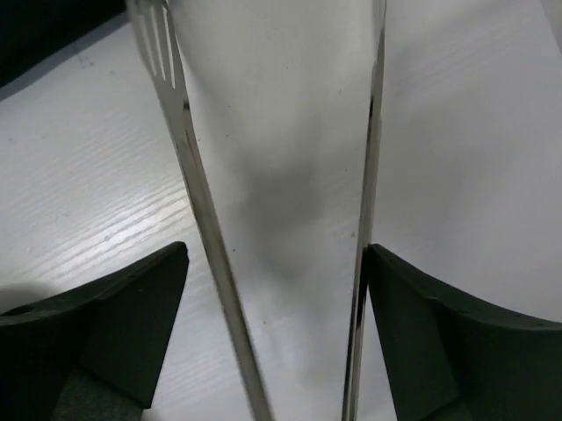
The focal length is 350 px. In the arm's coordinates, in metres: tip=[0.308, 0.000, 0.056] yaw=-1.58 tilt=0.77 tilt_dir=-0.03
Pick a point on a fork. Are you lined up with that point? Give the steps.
Fork: pixel (151, 17)
Spot straight below the gripper: (277, 234)
Error right in the picture ≈ -0.065 m
Error up in the picture ≈ 0.113 m
Picture right, in the arm's axes = (cos(yaw), sin(yaw)) = (cos(-1.58), sin(-1.58)) = (-0.009, -1.000)
Picture up, in the arm's axes = (-sin(yaw), cos(yaw)) = (1.000, -0.009)
Move = error right · picture right + error up · picture up = -0.065 · (-0.009, -1.000) + 0.113 · (1.000, -0.009) = (0.114, 0.064) m
Goal = tip + move = (0.308, 0.000) + (0.114, 0.064) = (0.422, 0.064) m
Length of the move = √(0.114² + 0.064²) = 0.131 m
Lined up (within 0.02 m)? 0.131 ≥ 0.02, so no
